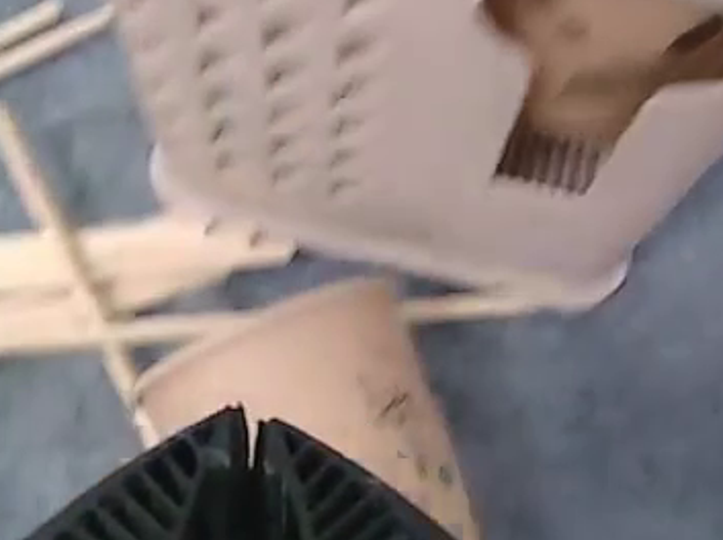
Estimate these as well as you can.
Q1. Camera-to-spot at <496, 305> range (cm)? Digits only.
A1. 27.8

Q2. Depth of the spot at <644, 56> from the viewer (cm)? Digits only.
A2. 18.4

Q3. Quick one: the spot at <703, 289> or the spot at <277, 475>, which is farther out from the camera?
A3. spot at <703, 289>

Q4. For this image, is the spot at <119, 295> less than 60 cm away from the camera? Return a boolean.
A4. True

Q5. Quick one: depth of the spot at <93, 428> (cm)? Digits only.
A5. 26.2

Q6. 20 cm: is the spot at <46, 301> farther than that from the camera? Return a boolean.
A6. True

